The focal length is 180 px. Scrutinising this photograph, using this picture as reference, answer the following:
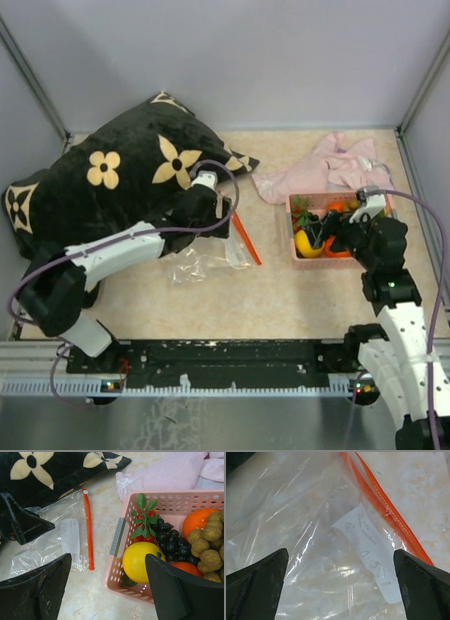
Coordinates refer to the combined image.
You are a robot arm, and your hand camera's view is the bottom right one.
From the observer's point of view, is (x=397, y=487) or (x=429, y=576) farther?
(x=397, y=487)

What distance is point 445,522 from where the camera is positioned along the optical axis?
253 millimetres

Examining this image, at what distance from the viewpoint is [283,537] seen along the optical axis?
0.775 ft

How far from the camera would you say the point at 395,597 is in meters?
0.249

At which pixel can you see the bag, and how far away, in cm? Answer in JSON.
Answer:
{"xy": [328, 558], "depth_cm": 24.2}

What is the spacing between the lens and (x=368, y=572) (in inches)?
9.75

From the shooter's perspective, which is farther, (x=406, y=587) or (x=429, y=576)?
(x=406, y=587)

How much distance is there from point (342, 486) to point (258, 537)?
0.127 metres

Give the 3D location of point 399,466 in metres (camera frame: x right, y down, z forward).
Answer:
(0.083, -0.094, 0.244)

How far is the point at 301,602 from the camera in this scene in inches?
9.54

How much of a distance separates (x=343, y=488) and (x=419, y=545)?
129mm

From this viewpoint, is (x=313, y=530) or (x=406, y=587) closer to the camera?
(x=406, y=587)

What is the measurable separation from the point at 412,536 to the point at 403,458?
107 millimetres

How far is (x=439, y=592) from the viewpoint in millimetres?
82

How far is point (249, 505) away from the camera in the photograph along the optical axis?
0.757ft

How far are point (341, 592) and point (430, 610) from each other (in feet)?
0.542

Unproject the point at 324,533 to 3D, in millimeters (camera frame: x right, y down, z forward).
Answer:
(-17, -3, 240)

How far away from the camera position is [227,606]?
74 mm
